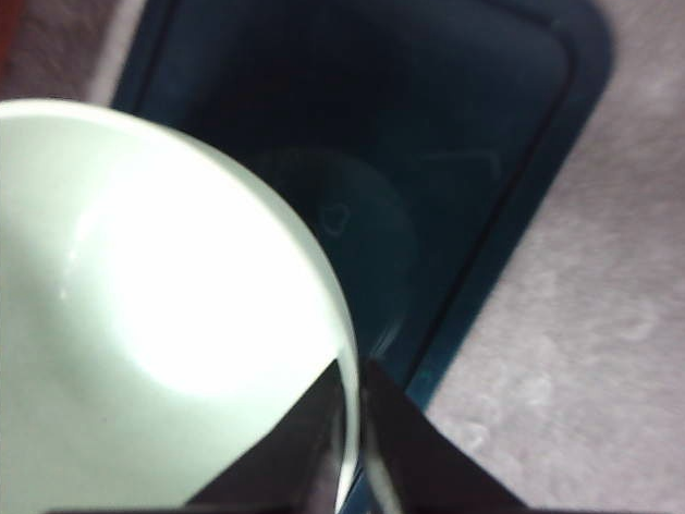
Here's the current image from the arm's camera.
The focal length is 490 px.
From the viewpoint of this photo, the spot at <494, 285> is 6.9 inches away.
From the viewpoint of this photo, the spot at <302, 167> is 7.2 inches away.
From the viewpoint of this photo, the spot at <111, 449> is 6.3 inches away.
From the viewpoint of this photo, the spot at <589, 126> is 6.4 inches away.
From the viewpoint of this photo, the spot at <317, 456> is 3.1 inches away.
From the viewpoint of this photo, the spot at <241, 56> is 7.1 inches away.
